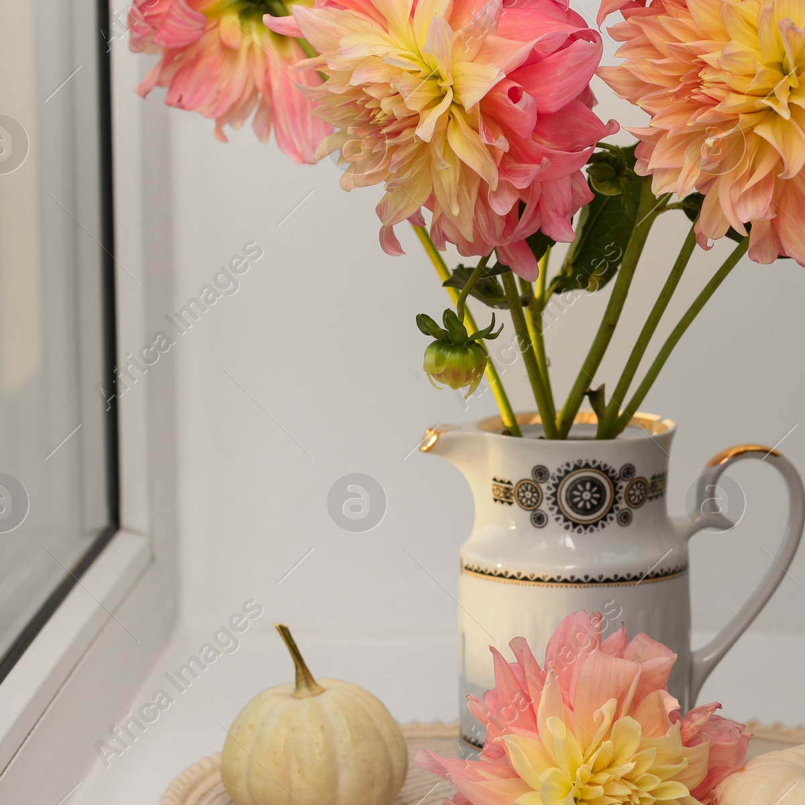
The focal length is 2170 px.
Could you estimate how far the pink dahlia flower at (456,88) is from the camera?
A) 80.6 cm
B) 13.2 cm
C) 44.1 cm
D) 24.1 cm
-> A
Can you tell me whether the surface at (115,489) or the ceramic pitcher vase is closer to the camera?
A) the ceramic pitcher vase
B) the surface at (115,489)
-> A
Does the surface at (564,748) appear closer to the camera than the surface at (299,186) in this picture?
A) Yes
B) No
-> A
